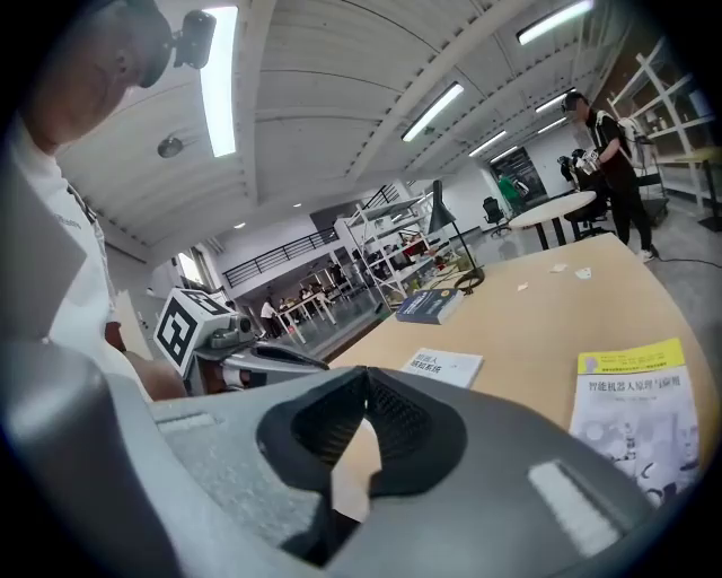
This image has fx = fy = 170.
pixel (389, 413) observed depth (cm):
8.4
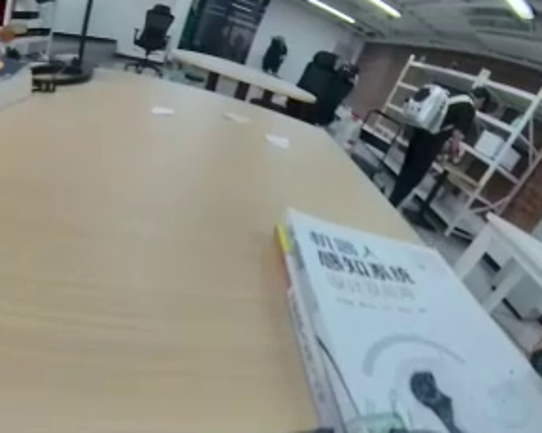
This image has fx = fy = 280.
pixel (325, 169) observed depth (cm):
51.8
